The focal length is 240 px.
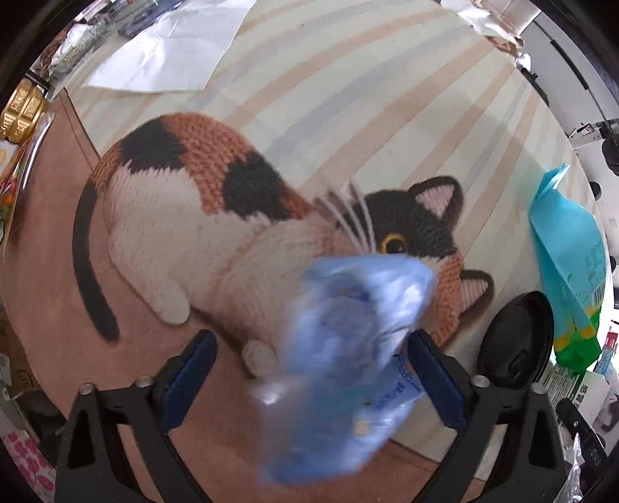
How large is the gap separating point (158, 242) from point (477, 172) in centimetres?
22.7

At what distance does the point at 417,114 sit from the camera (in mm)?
133

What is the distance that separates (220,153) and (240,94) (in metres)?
0.05

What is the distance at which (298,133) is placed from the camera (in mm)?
130

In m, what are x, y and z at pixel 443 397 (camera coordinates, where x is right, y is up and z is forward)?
(0.050, -0.051, 0.069)

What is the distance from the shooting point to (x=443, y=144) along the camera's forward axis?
0.441 ft

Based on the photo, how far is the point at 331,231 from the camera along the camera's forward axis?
0.13 metres

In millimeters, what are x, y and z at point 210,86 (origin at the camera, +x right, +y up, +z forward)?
(-73, 126, 126)

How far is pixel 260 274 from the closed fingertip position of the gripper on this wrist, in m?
0.04

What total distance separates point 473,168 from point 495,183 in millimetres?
25

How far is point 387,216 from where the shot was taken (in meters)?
0.13

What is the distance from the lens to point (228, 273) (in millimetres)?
129

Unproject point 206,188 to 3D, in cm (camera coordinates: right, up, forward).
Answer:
(-6.3, 4.4, 12.8)

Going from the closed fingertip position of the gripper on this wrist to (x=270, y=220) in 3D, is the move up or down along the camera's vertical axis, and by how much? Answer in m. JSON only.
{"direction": "up", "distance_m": 0.057}

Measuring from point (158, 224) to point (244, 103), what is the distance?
0.316 ft

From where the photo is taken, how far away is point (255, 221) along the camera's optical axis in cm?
12.9

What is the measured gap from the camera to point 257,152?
0.13 m

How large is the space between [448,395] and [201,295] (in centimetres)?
13.3

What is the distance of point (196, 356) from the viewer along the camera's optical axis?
8.6 centimetres

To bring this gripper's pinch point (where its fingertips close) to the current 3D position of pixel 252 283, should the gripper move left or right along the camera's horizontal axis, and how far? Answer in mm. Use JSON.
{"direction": "left", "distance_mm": 32}

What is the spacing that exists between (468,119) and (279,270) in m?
0.19

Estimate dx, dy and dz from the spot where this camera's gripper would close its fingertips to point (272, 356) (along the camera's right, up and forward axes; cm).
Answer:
(-2.1, -1.6, -1.1)
